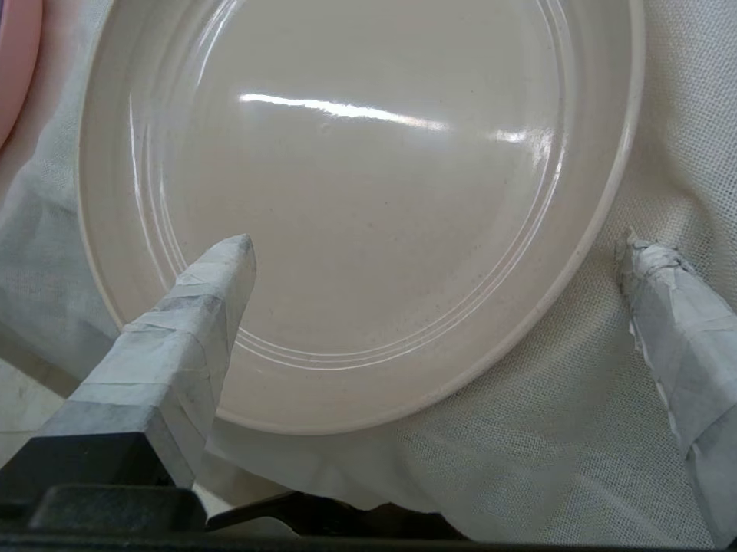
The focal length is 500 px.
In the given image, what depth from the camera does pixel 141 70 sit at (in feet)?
0.652

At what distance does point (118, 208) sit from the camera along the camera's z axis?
19.9cm

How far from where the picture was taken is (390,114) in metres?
0.157

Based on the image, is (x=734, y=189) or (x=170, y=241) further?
(x=170, y=241)

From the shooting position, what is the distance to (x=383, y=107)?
158 millimetres

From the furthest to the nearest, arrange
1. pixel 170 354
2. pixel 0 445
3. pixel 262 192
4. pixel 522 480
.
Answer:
pixel 0 445 > pixel 262 192 > pixel 522 480 > pixel 170 354

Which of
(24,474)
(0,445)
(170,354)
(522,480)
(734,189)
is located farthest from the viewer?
(0,445)

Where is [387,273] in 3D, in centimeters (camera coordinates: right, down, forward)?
(0.6, -0.1, 15.6)

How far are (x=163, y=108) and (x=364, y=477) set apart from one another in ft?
0.520

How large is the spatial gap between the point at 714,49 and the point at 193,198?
172mm

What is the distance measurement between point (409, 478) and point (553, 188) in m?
0.102

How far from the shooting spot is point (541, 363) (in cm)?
13.2

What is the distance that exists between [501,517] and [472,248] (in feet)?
0.282

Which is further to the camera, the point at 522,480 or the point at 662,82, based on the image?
the point at 522,480

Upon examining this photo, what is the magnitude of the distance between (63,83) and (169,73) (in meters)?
0.079

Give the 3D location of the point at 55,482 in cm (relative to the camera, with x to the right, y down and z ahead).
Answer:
(-4.3, 2.8, 7.0)

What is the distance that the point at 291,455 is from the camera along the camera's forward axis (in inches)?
6.86

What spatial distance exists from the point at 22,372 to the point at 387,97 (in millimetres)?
1216

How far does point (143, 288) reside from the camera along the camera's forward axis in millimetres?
194

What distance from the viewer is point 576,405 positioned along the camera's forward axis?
132mm

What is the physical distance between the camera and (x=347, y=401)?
0.482ft

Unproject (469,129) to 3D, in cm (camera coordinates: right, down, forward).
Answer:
(3.0, -4.3, 14.6)

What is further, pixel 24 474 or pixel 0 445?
pixel 0 445
